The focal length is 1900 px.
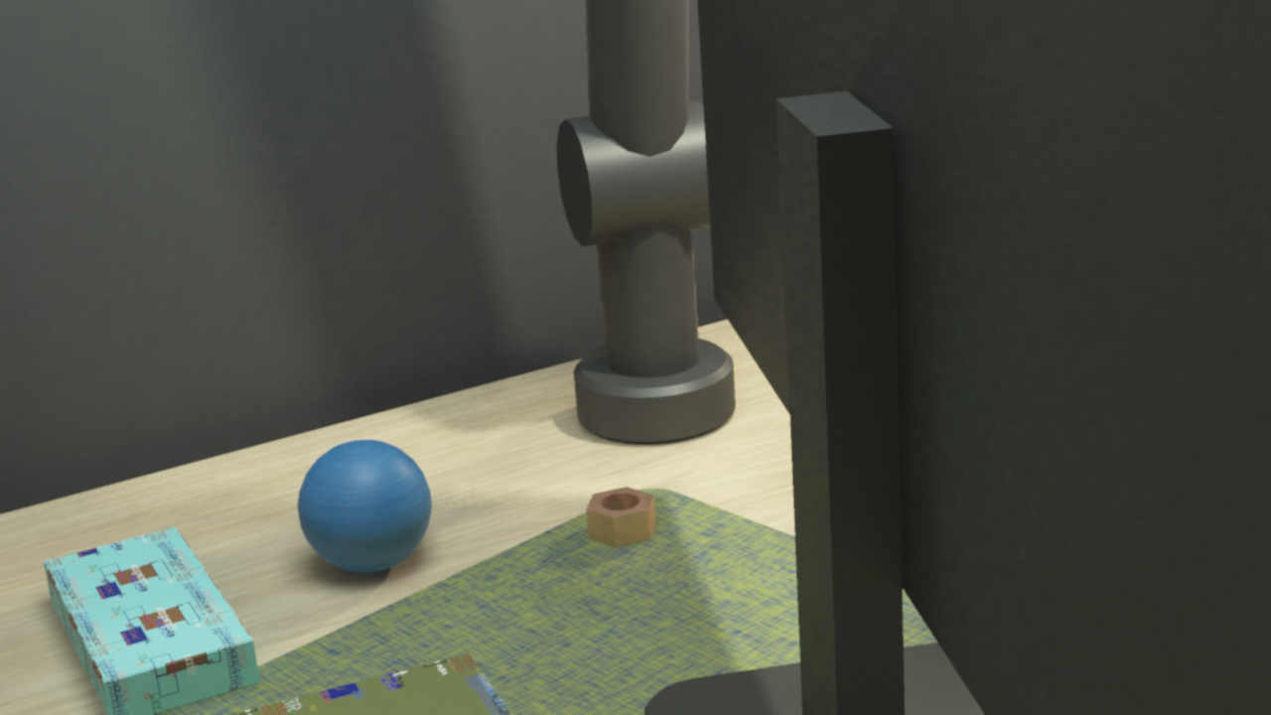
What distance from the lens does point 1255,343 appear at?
14.79 inches

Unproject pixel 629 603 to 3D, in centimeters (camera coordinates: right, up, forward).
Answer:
(-0.3, -11.8, 90.7)

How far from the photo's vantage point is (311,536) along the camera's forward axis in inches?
36.73

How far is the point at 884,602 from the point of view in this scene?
2.179ft

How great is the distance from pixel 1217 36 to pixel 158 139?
2.620 ft

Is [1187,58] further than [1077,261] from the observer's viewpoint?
No

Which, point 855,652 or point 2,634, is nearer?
point 855,652

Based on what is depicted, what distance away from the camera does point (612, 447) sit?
108.2 centimetres

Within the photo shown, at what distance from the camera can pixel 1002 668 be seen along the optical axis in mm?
566

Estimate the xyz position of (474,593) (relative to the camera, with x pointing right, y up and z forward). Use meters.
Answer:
(-0.079, -0.115, 0.927)

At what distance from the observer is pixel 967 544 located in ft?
1.920

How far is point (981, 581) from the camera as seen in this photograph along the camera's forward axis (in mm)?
576

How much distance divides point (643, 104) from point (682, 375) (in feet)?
0.530

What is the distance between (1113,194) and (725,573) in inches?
20.32

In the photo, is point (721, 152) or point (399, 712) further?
point (721, 152)

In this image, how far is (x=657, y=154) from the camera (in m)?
1.035

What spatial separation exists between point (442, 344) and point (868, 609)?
1.912 ft
